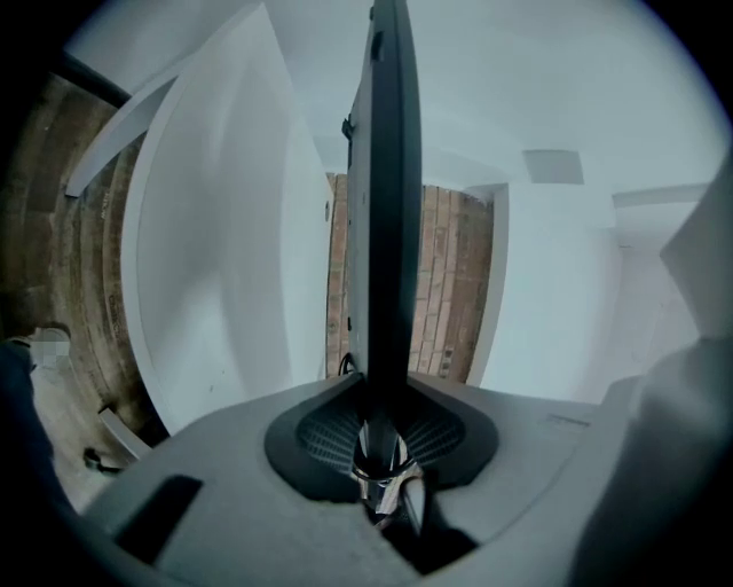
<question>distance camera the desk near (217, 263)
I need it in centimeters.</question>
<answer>I'd estimate 13.4cm.</answer>
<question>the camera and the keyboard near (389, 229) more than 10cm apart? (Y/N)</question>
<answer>N</answer>
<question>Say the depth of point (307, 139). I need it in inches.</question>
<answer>I'd say 11.6in.</answer>
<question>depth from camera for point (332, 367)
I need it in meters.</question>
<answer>Depth: 0.764m.</answer>
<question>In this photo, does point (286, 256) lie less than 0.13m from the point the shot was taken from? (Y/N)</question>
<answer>N</answer>
